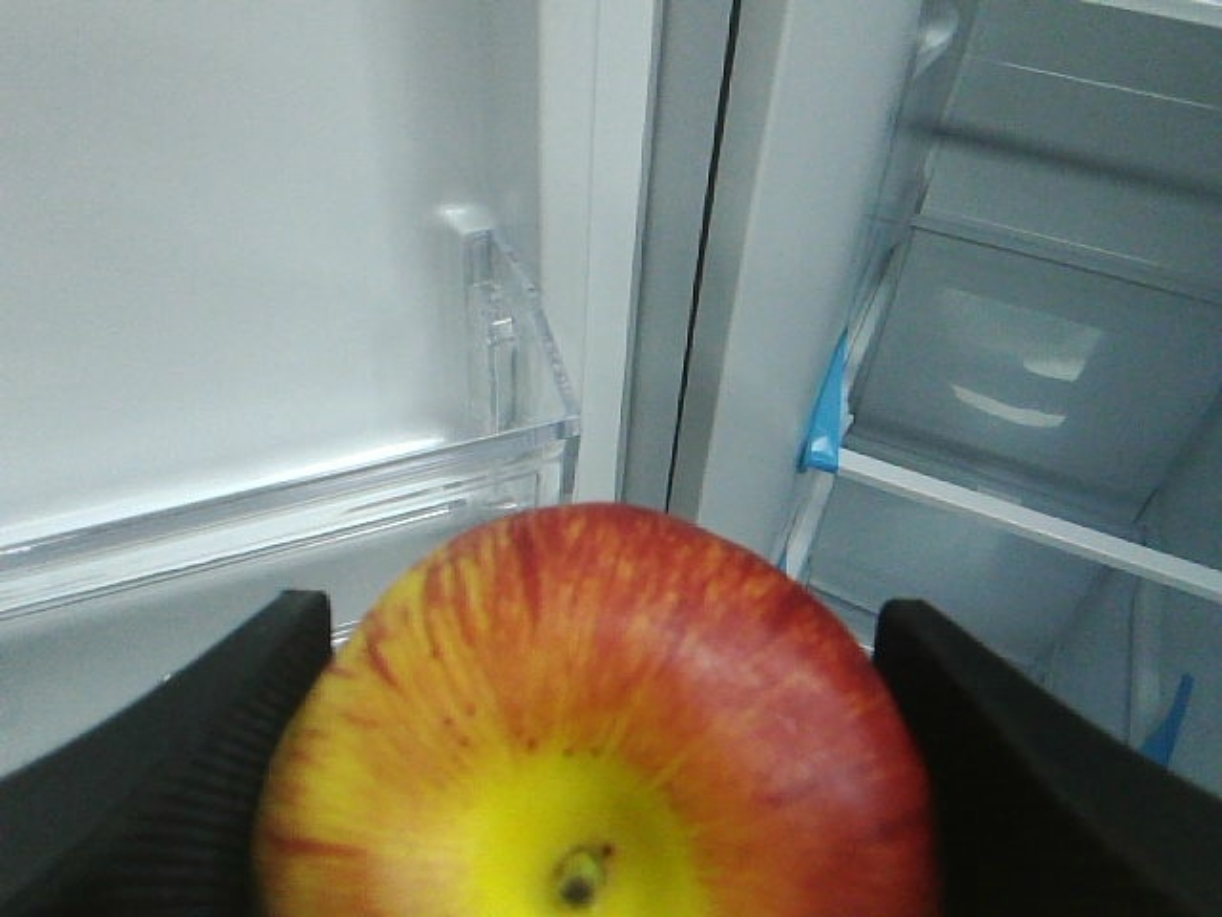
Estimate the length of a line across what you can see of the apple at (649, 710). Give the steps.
Physical size ≈ 5.9 cm
Endpoints: (300, 710), (896, 710)
Size in pixels = 896 − 300 = 596 px
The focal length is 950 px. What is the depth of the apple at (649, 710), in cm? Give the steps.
Depth = focal length × physical size ÷ size in pixels = 950 × 5.9 ÷ 596 = 9.4 cm
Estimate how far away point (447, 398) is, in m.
0.302
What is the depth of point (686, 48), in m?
0.263
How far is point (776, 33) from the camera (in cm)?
29.2
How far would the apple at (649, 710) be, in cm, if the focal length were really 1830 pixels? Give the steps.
Depth = focal length × physical size ÷ size in pixels = 1830 × 5.9 ÷ 596 = 18.1 cm
